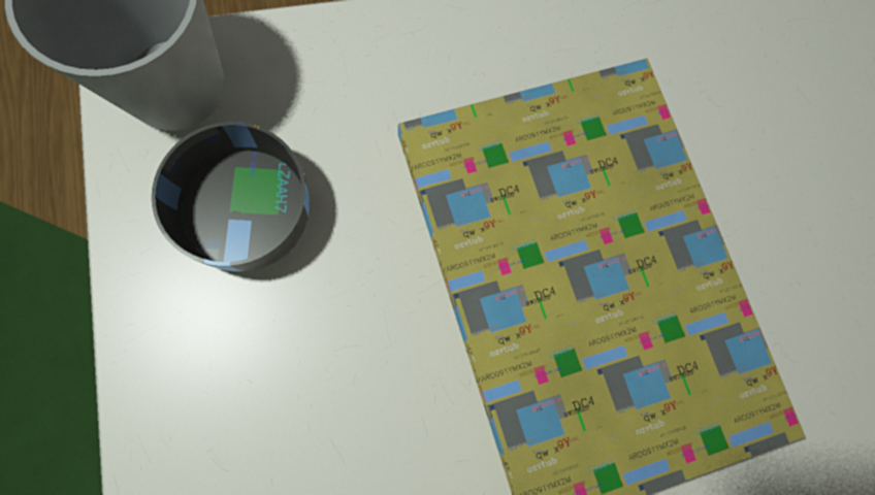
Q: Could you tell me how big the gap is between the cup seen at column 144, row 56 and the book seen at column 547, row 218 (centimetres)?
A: 11 cm
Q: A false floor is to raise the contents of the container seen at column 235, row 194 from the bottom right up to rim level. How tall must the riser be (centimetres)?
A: 3 cm
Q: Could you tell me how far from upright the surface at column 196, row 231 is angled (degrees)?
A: 90 degrees
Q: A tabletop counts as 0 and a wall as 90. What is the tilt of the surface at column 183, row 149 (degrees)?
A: 87 degrees
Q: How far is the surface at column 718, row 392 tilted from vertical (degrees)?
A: 90 degrees
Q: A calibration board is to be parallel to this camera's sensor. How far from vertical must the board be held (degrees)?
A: 77 degrees
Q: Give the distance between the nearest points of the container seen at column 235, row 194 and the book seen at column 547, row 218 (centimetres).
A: 6 cm
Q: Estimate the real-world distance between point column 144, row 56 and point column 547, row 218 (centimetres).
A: 27 cm
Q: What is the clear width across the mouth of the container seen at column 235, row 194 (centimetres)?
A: 8 cm
